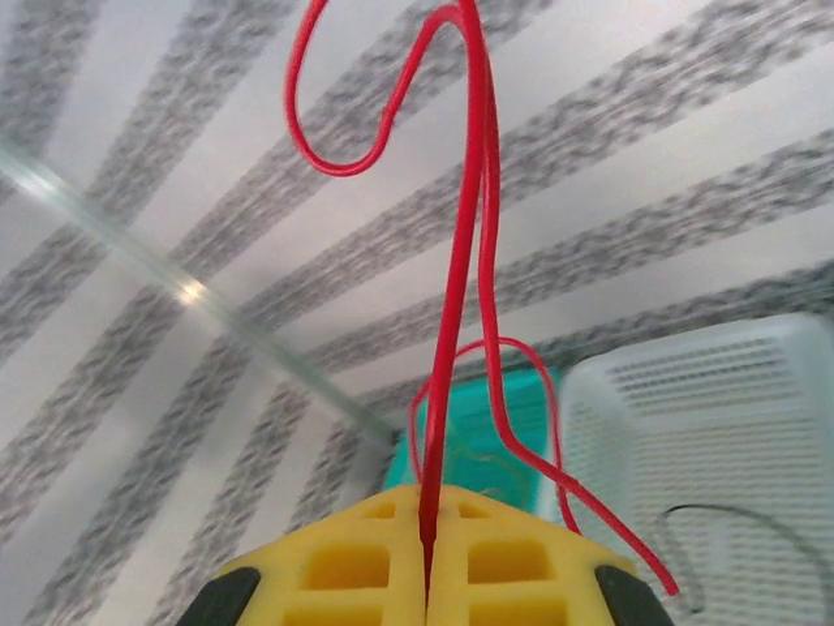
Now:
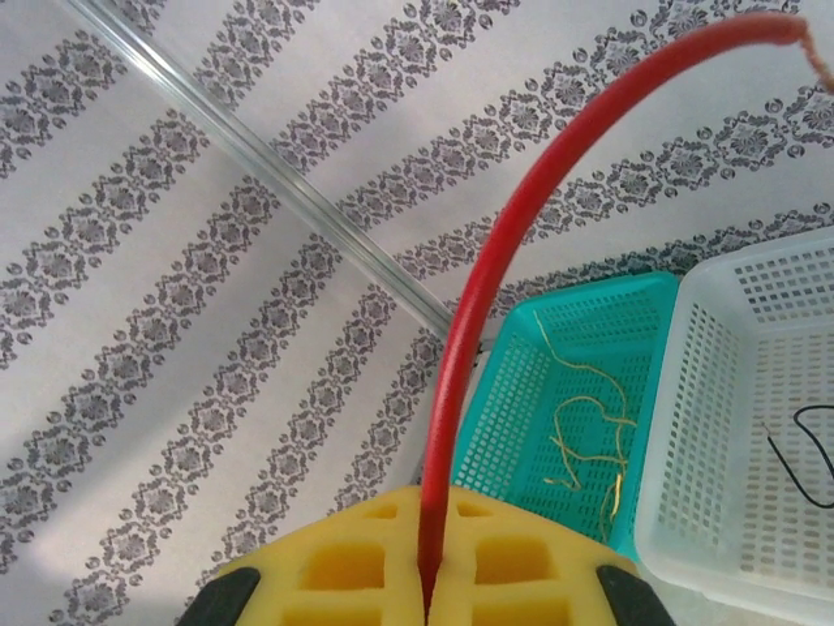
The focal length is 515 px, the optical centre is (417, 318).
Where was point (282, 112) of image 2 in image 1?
[175, 228]
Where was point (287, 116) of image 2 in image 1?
[181, 232]
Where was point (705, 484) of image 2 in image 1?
hidden
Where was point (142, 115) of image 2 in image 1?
[32, 234]
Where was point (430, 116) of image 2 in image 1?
[319, 232]
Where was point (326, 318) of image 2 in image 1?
[233, 424]
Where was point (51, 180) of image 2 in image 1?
out of view
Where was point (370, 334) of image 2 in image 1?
[283, 434]
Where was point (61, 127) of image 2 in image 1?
out of view
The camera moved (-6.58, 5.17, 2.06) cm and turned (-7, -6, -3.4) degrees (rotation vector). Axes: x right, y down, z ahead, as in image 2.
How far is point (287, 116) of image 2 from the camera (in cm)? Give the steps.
Same point in image 1: (181, 232)
Lens distortion: small
With the camera's turn undone = (181, 232) rotated by (7, 6, 3.4) degrees = (245, 158)
Parallax in x = 245 − 287 = -42 px
Pixels from centre = 245 − 417 = -172 px
Depth = (focal length × move right − pixels from centre × move ahead) ÷ parallax = (515 × (-6.58) − (-172) × 2.06) ÷ (-42) = (-3388.7 − (-354.32)) ÷ (-42) = -3034.38 ÷ (-42) = 72.2 cm
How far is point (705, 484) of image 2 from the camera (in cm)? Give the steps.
Same point in image 1: hidden, so can't triangulate
Estimated depth ≈ 48.9 cm
